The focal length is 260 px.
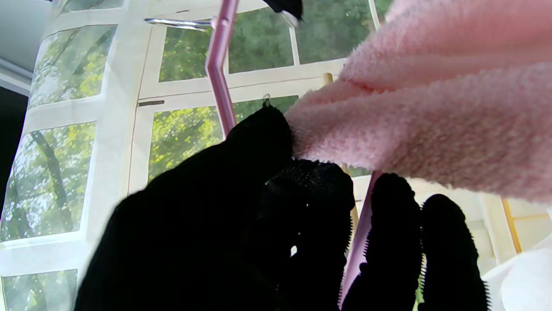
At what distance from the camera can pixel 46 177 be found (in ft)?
1.937

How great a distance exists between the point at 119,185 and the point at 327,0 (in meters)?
0.683

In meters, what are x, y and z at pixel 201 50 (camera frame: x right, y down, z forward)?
(-0.197, -0.278, 0.689)

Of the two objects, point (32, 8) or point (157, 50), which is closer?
point (157, 50)

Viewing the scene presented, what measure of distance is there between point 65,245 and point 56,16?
0.687 m

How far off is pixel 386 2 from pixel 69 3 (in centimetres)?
92.5

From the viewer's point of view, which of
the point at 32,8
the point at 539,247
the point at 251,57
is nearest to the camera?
the point at 539,247

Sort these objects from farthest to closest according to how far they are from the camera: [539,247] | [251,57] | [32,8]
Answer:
1. [32,8]
2. [251,57]
3. [539,247]

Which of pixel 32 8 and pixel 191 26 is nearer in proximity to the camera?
pixel 191 26

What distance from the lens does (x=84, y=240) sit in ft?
1.759

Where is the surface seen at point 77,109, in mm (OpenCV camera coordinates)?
(-492, -113, 645)

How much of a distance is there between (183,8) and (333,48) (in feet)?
1.479

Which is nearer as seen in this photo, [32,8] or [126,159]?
[126,159]

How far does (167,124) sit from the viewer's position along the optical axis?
62.2 centimetres

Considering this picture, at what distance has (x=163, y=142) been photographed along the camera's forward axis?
1.983ft

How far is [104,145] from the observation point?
1.990 feet

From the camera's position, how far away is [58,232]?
54.8 cm

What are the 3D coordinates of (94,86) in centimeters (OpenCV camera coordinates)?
(-46.5, -17.7, 66.8)

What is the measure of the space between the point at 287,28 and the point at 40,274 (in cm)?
77.6

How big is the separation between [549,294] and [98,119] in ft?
3.258

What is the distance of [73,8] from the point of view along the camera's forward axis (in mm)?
779

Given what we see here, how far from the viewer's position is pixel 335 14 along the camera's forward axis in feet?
2.201

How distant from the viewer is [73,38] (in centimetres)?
73.5
